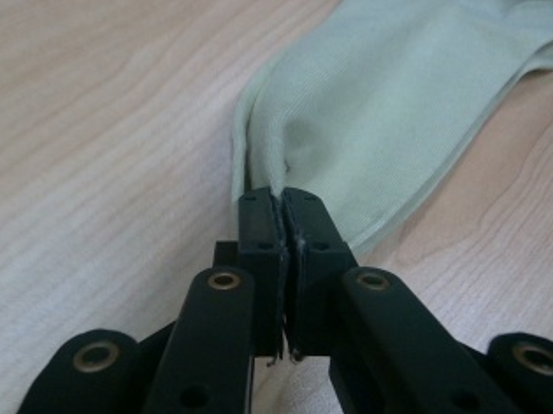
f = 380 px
So how far away from us is the spot at (506, 130) in this picture? Report lengths in cm. 16.0
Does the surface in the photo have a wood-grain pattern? Yes, it does.
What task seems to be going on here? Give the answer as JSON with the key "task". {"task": "gripping or manipulating a piece of fabric"}
Does the camera see the spot at (366, 325) from a shorter distance than the spot at (362, 118)? Write 1 for yes and 0 for no. 1
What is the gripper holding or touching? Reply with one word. Fabric
Identify the one closer to the camera: the spot at (218, 369) or the spot located at (395, 95). spot at (218, 369)
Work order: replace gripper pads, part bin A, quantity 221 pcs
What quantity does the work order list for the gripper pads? The work order lists 221 pcs.
